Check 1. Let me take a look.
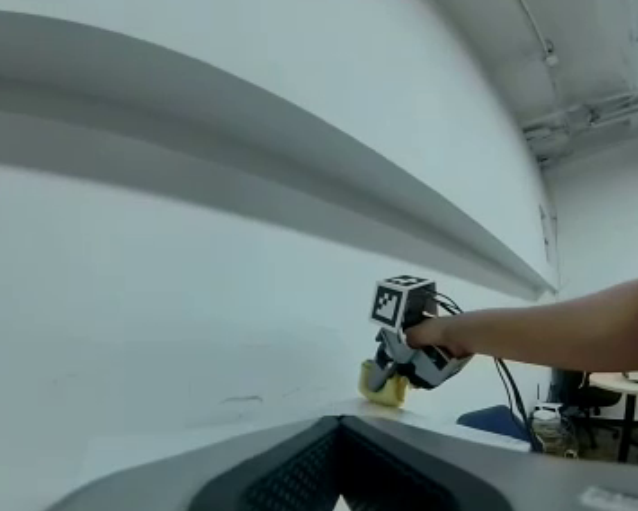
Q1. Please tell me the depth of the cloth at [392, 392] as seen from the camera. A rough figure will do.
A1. 16 inches.

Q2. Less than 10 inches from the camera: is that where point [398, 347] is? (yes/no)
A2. No.

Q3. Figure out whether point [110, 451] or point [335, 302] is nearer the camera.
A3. Point [110, 451].

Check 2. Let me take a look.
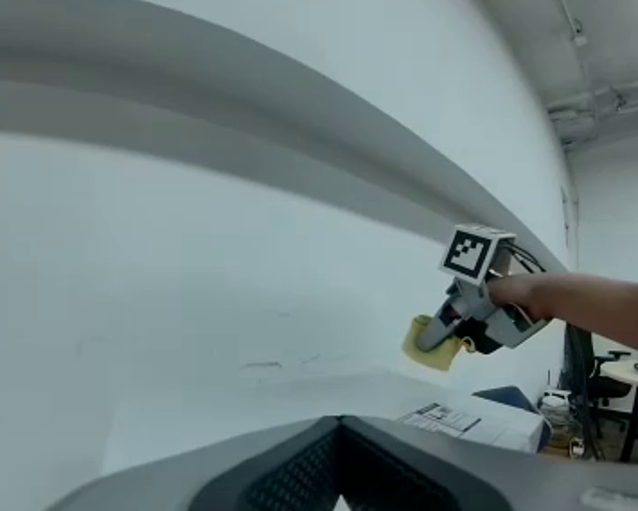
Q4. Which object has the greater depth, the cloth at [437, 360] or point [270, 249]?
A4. Point [270, 249].

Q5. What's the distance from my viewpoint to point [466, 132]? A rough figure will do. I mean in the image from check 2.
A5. 29 inches.

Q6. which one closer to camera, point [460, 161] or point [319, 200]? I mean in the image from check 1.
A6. Point [319, 200].

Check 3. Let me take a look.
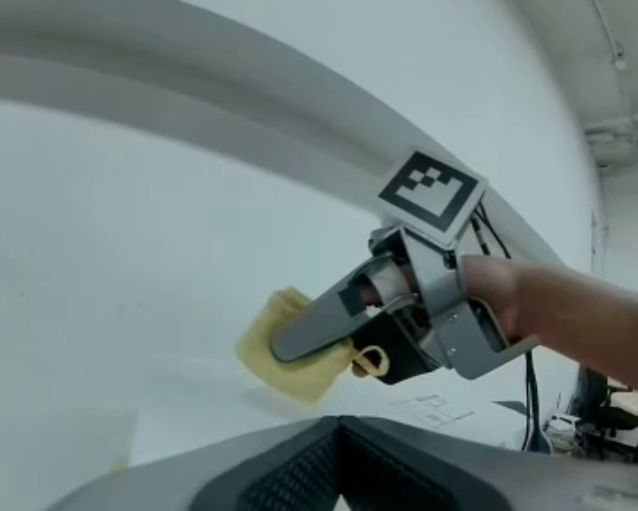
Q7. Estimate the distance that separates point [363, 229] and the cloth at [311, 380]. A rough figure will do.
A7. 20 inches.

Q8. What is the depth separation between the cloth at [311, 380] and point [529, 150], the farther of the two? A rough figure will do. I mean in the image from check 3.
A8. 29 inches.

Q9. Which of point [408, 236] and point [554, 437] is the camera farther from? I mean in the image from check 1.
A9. Point [554, 437].

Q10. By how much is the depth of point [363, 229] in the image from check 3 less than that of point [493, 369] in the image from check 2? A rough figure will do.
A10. 15 inches.

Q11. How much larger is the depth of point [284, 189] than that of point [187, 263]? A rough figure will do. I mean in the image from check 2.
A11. 5 inches.

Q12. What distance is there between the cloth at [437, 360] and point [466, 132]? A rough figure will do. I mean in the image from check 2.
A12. 28 inches.

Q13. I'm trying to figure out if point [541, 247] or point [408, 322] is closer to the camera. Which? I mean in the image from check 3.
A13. Point [408, 322].

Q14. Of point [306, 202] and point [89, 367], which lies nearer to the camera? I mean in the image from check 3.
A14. Point [89, 367].

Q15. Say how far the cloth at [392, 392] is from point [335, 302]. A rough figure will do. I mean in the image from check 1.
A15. 10 inches.

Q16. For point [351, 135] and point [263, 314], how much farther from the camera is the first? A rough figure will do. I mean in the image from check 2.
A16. 4 inches.

